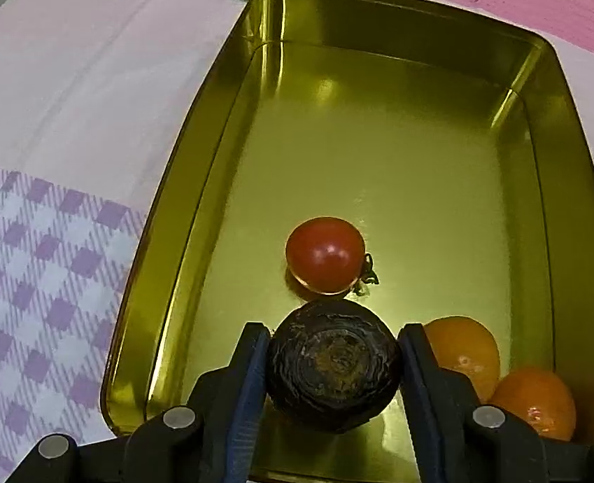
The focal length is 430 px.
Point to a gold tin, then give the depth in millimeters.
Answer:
(583, 198), 164 millimeters

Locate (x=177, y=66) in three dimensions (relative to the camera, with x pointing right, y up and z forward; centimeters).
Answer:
(-7.5, 10.6, 24.3)

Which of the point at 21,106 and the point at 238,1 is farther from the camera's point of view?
the point at 238,1

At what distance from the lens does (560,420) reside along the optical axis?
12.7 centimetres

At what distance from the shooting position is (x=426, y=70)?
245 mm

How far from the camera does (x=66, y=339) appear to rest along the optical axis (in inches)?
6.64

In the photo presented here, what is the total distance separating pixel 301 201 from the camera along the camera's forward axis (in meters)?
0.203

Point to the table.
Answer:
(9, 142)

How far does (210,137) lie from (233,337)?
0.294 feet

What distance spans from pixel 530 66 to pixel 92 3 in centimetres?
32.5

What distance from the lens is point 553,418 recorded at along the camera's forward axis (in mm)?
127

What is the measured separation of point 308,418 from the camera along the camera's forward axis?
104 mm

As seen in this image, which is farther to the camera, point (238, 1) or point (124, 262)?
point (238, 1)

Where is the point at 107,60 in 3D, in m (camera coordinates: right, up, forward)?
(-0.127, 0.117, 0.247)

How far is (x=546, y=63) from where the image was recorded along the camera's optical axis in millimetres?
204

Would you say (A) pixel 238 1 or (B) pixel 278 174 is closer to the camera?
(B) pixel 278 174

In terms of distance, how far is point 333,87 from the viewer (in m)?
0.235

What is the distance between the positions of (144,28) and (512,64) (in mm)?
246

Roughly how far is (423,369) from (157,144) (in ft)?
0.585

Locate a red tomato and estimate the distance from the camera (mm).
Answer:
(325, 254), 164 mm
